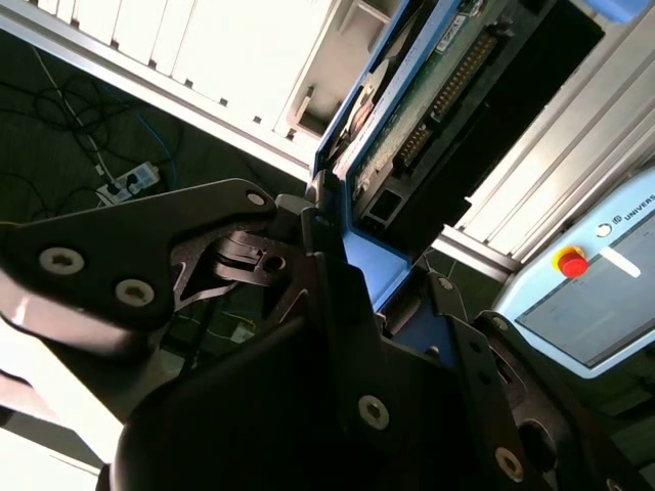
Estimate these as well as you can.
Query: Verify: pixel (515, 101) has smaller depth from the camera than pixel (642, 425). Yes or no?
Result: Yes.
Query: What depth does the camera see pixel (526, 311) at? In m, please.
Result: 0.530
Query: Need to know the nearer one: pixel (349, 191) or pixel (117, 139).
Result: pixel (349, 191)
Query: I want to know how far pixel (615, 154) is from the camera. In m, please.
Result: 0.454
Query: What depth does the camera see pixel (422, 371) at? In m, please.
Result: 0.089
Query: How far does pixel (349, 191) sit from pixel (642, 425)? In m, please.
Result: 2.557
